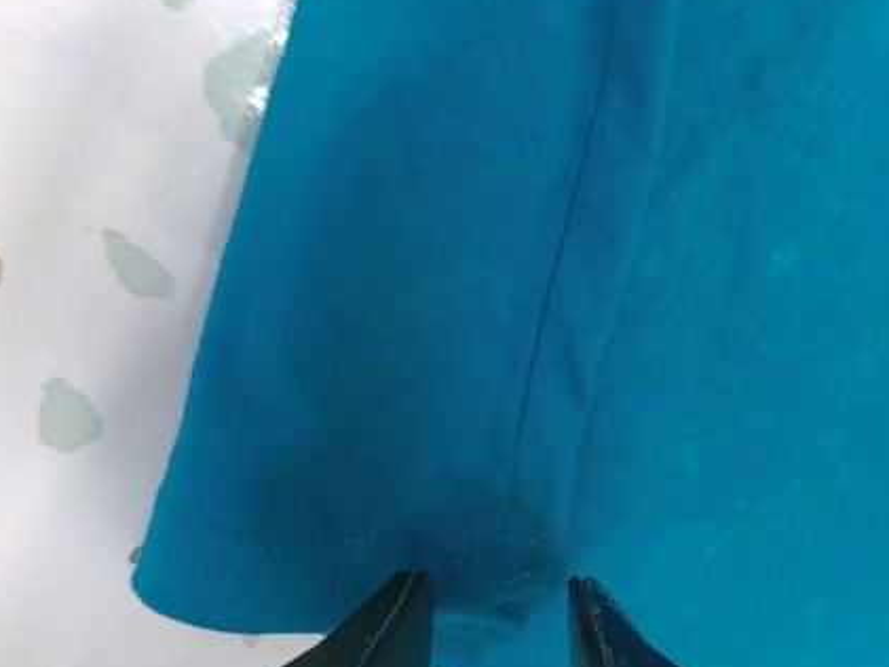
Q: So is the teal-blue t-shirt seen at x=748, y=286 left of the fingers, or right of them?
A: I'd say right.
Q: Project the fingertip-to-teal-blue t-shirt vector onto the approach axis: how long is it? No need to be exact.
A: 3 cm ahead.
